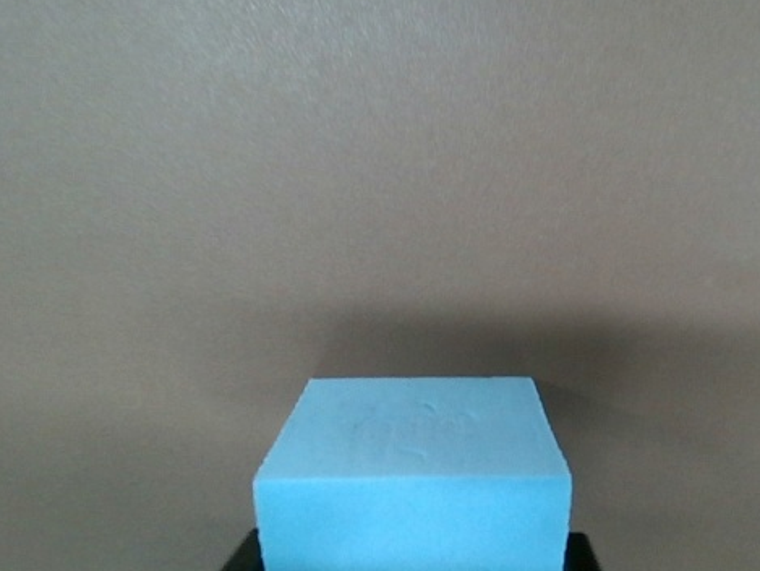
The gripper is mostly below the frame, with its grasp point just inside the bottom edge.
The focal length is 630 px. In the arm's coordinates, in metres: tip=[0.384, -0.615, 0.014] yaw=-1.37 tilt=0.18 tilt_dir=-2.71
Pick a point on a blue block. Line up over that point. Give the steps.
Blue block: at (409, 539)
Where the gripper would land: (419, 556)
Gap right in the picture: about 0.000 m
Gap up in the picture: about 0.029 m
Picture right, in the arm's axes = (cos(yaw), sin(yaw)) = (cos(-1.37), sin(-1.37)) = (0.199, -0.980)
Picture up, in the arm's axes = (-sin(yaw), cos(yaw)) = (0.980, 0.199)
Move = gap right * picture right + gap up * picture up = 0.000 * (0.199, -0.980) + 0.029 * (0.980, 0.199) = (0.028, 0.006) m
New position = tip + move = (0.384, -0.615) + (0.028, 0.006) = (0.412, -0.609) m
Distance to move = sqrt(0.028^2 + 0.006^2) = 0.029 m
Lined up already (within 0.02 m)? 0.029 >= 0.02, so no
